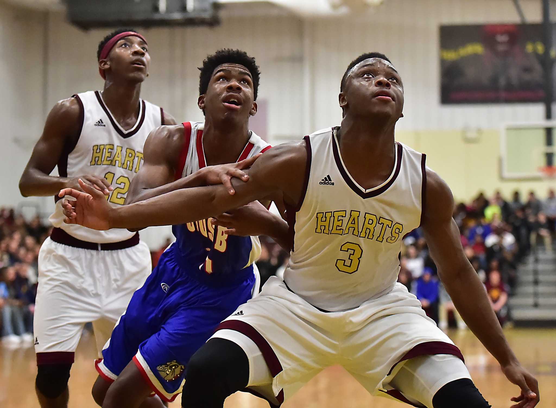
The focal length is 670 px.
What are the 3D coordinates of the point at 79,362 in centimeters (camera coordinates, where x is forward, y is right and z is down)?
(972, -289, 230)

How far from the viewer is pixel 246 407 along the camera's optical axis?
6.39 metres

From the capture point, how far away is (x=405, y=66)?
20.8m

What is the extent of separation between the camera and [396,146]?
358 cm

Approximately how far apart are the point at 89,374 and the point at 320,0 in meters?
13.8

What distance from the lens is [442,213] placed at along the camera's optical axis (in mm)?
3447

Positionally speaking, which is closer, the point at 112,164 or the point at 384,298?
the point at 384,298

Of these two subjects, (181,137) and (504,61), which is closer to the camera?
(181,137)

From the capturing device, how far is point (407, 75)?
20.7 meters

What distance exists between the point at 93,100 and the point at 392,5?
1788 cm

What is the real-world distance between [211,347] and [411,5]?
64.5 ft

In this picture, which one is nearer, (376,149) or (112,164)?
(376,149)

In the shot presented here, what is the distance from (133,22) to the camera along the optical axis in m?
18.9

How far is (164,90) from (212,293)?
721 inches

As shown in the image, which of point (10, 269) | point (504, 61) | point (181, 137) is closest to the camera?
point (181, 137)

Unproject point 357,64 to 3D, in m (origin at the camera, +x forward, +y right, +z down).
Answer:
(3.62, 0.43, -0.76)

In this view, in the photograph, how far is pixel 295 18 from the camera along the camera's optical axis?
21391 mm

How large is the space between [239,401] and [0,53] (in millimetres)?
17311

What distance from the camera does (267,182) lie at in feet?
11.1

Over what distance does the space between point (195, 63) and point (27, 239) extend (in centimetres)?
876

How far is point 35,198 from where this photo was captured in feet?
70.8

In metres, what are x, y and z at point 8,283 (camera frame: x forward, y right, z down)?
(12.77, -5.17, 1.52)

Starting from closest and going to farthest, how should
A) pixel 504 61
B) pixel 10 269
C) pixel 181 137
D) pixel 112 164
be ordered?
pixel 181 137, pixel 112 164, pixel 10 269, pixel 504 61
